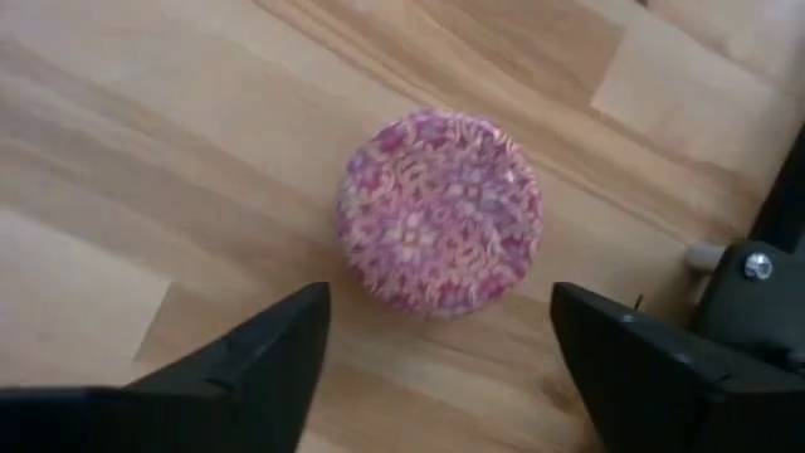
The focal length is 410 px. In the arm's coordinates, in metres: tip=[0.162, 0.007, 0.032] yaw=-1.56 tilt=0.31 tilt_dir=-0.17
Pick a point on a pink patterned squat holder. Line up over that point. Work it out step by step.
Pink patterned squat holder: at (440, 227)
Going straight down, the gripper lands at: (444, 292)
Gap right in the picture ≈ -0.001 m
Gap up in the picture ≈ 0.018 m
Picture right, in the arm's axes = (cos(yaw), sin(yaw)) = (cos(-1.56), sin(-1.56)) = (0.011, -1.000)
Picture up, in the arm's axes = (-sin(yaw), cos(yaw)) = (1.000, 0.011)
Move = gap right × picture right + gap up × picture up = -0.001 × (0.011, -1.000) + 0.018 × (1.000, 0.011) = (0.018, 0.001) m
Target = tip + move = (0.162, 0.007) + (0.018, 0.001) = (0.180, 0.008) m
Length of the move = √(0.018² + 0.001²) = 0.018 m
Lined up already (within 0.02 m)? 0.018 < 0.02, so yes
